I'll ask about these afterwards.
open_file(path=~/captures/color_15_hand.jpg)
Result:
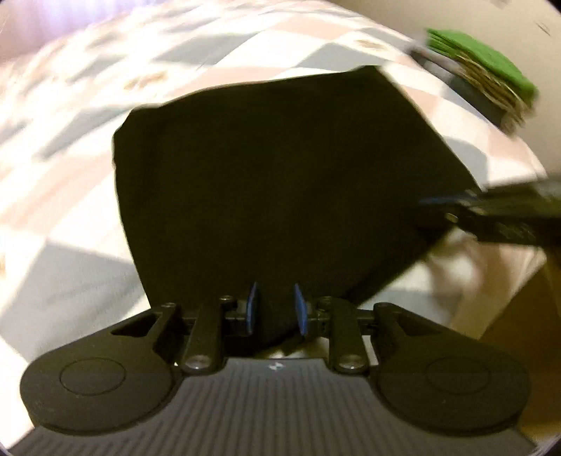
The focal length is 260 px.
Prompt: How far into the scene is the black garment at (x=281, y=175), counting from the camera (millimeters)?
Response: 199

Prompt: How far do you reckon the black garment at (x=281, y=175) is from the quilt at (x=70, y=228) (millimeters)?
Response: 221

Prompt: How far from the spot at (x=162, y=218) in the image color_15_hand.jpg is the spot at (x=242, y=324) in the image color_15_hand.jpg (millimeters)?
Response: 110

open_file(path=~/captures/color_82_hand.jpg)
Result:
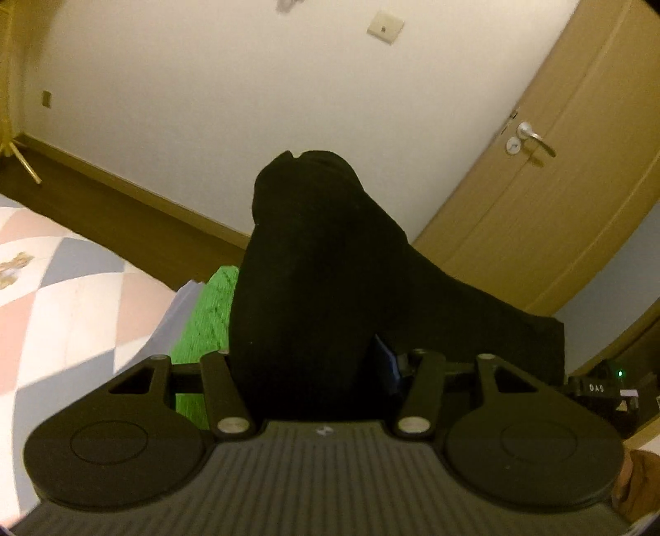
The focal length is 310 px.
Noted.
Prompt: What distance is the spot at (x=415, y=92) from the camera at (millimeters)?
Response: 807

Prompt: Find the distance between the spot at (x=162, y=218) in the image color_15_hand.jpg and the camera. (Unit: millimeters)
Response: 177

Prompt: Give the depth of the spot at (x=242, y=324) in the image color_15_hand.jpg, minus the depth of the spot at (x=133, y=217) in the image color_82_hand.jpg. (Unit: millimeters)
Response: -1052

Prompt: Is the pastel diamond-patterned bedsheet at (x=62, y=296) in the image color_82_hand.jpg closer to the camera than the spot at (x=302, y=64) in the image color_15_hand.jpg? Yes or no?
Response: Yes.

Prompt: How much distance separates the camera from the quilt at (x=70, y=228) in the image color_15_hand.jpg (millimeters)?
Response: 210

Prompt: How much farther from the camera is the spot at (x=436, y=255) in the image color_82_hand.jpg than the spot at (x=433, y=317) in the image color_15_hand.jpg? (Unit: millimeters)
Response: 905

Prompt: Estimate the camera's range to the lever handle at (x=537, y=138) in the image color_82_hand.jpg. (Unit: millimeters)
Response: 720

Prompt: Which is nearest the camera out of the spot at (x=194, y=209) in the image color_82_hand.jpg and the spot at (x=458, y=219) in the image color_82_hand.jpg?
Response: spot at (x=458, y=219) in the image color_82_hand.jpg

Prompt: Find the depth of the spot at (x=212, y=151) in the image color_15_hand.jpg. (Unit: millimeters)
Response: 201

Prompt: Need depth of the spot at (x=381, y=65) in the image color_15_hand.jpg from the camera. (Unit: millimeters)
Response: 444

